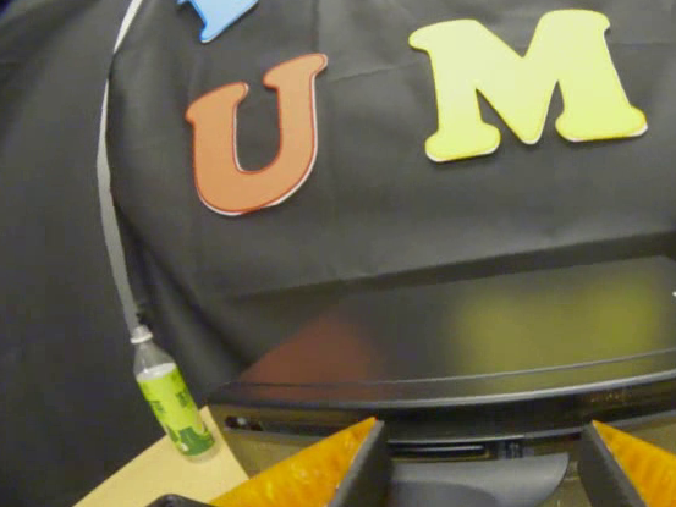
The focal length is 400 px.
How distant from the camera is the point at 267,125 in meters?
0.682

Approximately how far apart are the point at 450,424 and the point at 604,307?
0.130 m

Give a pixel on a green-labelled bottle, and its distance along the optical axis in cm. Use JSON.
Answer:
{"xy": [170, 403], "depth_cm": 43.5}

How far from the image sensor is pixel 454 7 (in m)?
0.565

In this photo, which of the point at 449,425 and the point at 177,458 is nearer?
the point at 449,425

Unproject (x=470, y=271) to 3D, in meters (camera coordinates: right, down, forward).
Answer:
(0.184, 0.029, 0.540)

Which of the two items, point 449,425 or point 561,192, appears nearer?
point 449,425

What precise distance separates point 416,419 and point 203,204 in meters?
0.677

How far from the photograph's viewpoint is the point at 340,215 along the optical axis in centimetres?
62.1

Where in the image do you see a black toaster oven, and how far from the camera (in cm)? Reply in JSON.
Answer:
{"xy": [525, 347], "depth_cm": 17.2}

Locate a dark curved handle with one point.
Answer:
(476, 489)

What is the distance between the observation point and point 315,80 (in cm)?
65.0

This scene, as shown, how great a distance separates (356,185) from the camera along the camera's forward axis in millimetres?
612

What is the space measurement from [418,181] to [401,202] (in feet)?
0.142

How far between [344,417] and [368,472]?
0.051 meters

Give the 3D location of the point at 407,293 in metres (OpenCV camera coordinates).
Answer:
(0.061, 0.041, 0.349)

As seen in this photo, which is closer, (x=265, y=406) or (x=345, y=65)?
(x=265, y=406)

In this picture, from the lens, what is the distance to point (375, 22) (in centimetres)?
61.7

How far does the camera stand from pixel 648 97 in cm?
43.3

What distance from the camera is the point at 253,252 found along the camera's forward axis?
2.246ft
